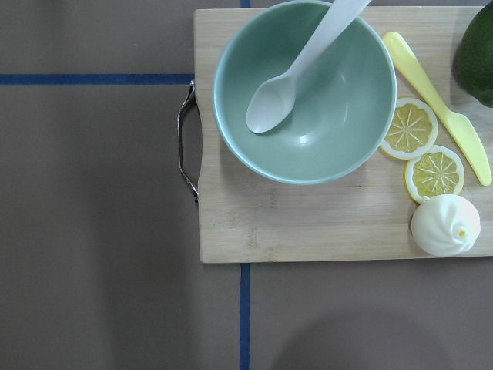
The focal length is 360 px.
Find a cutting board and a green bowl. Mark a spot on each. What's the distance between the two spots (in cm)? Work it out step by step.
Cutting board: at (256, 219), depth ~ 34.2 cm
Green bowl: at (336, 126), depth ~ 30.4 cm
Difference in the image plane ~ 10.7 cm
Depth difference = 34.2 - 30.4 = 3.8 cm
Distance = sqrt(difference in the image plane**2 + depth difference**2) = sqrt(10.7**2 + 3.8**2) = 11.4 cm
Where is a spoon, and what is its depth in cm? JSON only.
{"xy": [273, 100], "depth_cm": 29.9}
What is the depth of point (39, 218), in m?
0.35
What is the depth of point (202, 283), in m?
0.36
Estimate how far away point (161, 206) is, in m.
0.35
